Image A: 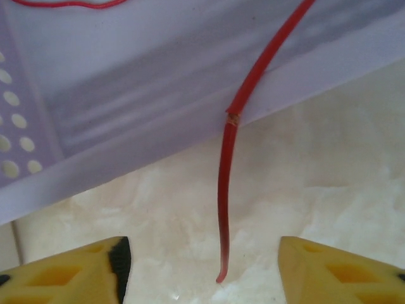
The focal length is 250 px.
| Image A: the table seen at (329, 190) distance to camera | 13.8 centimeters. |
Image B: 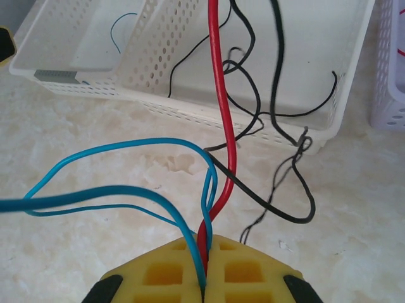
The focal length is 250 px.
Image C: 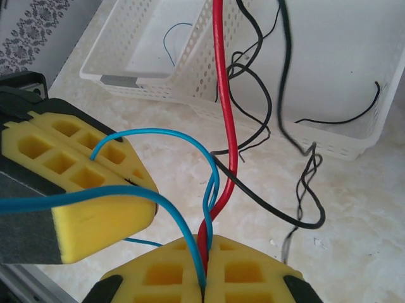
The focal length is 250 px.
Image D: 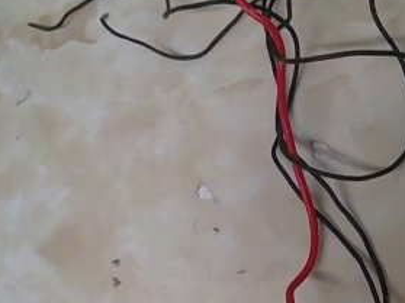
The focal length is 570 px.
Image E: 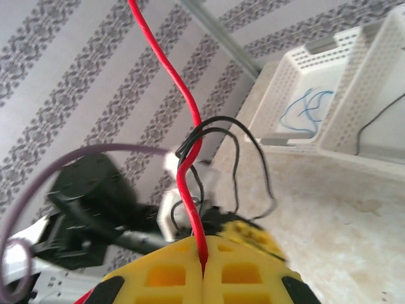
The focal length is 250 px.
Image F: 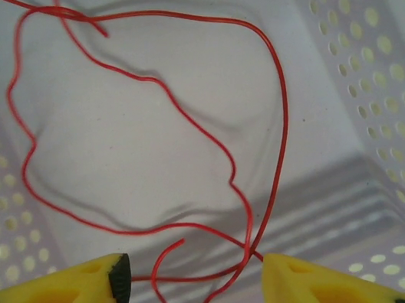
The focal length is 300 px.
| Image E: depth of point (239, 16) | 78.0 centimeters. |
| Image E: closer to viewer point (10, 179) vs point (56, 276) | Point (56, 276). |
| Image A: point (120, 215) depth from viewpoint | 15.8 centimeters. |
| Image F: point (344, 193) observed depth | 21.3 centimeters. |
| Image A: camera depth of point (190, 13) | 15.0 centimeters. |
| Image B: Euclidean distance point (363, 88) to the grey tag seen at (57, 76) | 40.1 centimeters. |
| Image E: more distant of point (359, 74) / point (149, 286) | Point (359, 74). |
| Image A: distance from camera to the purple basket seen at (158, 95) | 15.2 centimeters. |
